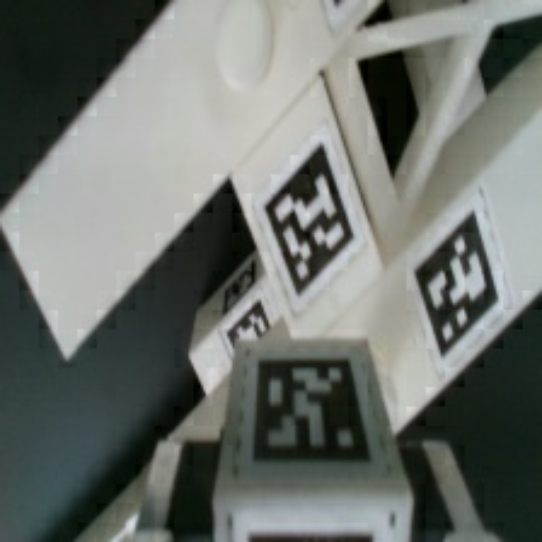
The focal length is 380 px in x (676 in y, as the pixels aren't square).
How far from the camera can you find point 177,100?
0.350 ft

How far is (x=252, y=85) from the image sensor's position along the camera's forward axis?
0.107 m

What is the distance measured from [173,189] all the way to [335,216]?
48 millimetres

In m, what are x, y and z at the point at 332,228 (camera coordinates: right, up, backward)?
(0.017, 0.006, -0.115)

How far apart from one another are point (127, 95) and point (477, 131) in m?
0.111

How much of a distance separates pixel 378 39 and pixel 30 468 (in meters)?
0.251

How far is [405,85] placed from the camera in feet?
0.666

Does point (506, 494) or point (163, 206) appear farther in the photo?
point (506, 494)

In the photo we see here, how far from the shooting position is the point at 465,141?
129mm

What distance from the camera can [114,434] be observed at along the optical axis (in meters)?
0.239

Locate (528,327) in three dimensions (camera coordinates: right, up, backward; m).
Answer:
(0.150, -0.020, -0.227)

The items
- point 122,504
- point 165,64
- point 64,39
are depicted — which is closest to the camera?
point 165,64

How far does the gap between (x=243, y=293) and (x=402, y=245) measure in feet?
0.321

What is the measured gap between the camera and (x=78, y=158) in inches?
4.26

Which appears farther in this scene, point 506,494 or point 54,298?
point 506,494

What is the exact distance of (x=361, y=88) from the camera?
0.379 feet

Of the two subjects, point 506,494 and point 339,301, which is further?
point 506,494

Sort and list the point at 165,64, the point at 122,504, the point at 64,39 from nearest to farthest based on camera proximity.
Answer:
the point at 165,64 → the point at 64,39 → the point at 122,504

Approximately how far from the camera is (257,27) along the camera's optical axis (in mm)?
103

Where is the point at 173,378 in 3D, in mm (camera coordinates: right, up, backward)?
(-62, -38, -232)

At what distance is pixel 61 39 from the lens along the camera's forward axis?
0.645 ft

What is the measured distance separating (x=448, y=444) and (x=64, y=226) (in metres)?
0.224

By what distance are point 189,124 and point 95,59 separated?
0.120 meters
